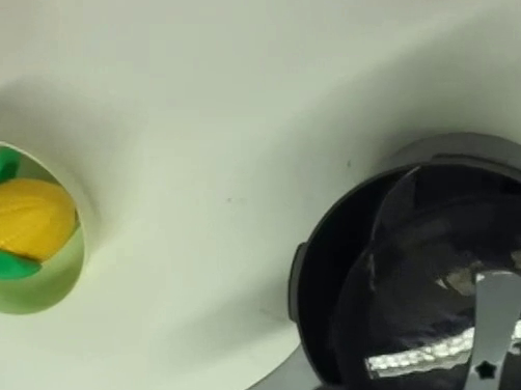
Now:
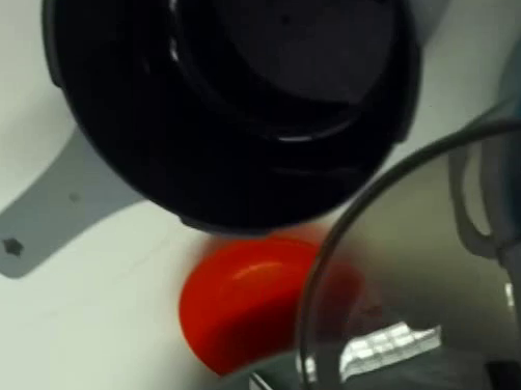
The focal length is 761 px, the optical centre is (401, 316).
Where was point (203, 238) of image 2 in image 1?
out of view
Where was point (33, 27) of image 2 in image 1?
[247, 239]
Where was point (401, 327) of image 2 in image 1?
out of view
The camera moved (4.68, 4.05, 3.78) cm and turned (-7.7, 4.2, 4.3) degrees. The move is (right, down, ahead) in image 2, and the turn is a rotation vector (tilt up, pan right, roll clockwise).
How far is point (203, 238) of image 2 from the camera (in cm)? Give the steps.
In image 1: out of view, so can't triangulate
Estimated depth: about 35.4 cm
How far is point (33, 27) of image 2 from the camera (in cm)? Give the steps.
In image 1: (247, 239)
Lens distortion: small
With the camera's turn undone = (247, 239) rotated by (7.7, -4.2, -4.3) degrees = (174, 146)
Disparity in x = 174 - 33 = 141 px
Pixels from centre = 174 - 401 = -227 px
Depth = (focal length * move right - pixels from centre * move ahead) / disparity = (761 * 4.68 - (-227) * 3.78) / 141 = (3561.48 - (-858.06)) / 141 = 4419.54 / 141 = 31.3 cm
